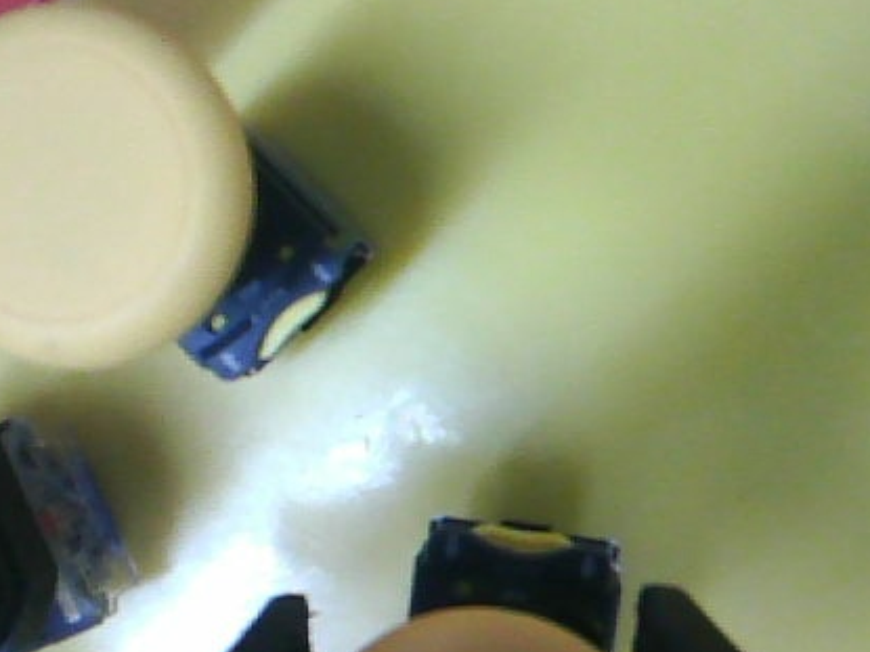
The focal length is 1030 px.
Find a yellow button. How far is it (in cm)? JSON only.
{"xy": [72, 168], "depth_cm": 11.0}
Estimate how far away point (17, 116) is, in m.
0.110
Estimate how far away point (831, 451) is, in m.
0.181
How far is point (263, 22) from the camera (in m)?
0.184
